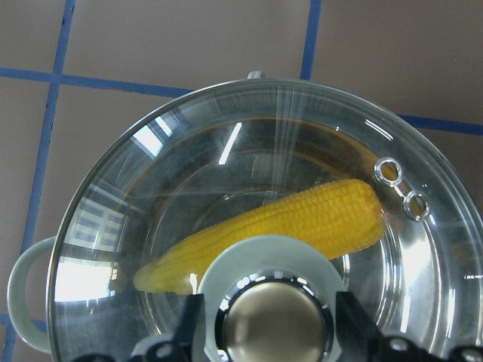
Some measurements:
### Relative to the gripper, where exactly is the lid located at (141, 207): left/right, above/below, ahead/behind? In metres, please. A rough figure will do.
0.08 meters left; 0.03 meters up; 0.07 meters forward

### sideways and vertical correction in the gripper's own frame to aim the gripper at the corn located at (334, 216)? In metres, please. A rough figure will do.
0.05 meters right; 0.03 meters up

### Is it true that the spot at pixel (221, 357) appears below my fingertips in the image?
yes

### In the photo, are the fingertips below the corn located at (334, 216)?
yes

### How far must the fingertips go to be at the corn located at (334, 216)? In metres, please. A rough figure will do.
0.09 meters

